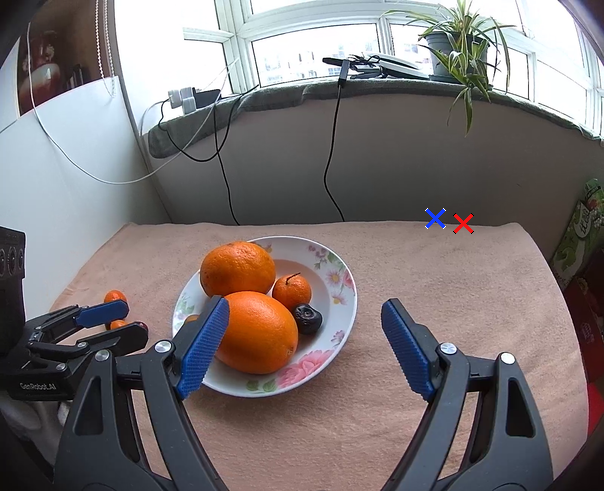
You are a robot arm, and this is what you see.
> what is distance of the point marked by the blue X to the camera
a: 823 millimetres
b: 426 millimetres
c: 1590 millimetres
b
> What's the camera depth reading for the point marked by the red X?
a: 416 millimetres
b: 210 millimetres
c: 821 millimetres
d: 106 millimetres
a
